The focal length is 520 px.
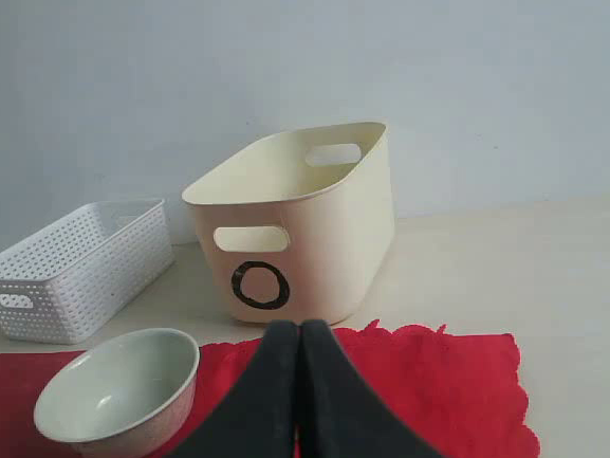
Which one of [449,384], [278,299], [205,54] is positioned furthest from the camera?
[205,54]

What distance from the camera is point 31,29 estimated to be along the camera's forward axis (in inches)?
26.82

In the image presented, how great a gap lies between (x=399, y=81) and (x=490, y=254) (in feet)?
0.761

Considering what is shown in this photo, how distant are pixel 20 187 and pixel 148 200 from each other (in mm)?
231

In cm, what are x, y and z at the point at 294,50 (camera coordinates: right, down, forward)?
(-1.3, -22.1, 63.8)

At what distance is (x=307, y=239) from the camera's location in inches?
18.45

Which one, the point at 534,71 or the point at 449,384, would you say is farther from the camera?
the point at 534,71

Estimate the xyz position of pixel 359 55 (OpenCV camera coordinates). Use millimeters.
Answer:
(67, -210, 629)

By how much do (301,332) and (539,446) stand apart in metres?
0.305

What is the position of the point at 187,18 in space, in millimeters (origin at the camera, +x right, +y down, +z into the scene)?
(-146, -262, 643)

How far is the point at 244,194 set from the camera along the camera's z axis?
0.622 m

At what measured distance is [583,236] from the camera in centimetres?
58.2

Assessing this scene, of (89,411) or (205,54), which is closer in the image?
(89,411)

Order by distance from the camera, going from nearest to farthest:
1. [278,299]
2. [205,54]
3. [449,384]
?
[449,384] → [278,299] → [205,54]

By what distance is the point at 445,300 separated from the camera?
520 millimetres

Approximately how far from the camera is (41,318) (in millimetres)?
568

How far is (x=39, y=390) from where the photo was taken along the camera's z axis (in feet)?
1.616

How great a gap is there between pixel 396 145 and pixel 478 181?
0.114m

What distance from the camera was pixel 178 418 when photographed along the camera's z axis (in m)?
0.401

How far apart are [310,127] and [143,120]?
0.233 meters

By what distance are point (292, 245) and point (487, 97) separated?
32.7 cm

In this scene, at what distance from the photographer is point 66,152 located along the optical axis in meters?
0.754

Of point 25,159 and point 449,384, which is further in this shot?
point 25,159
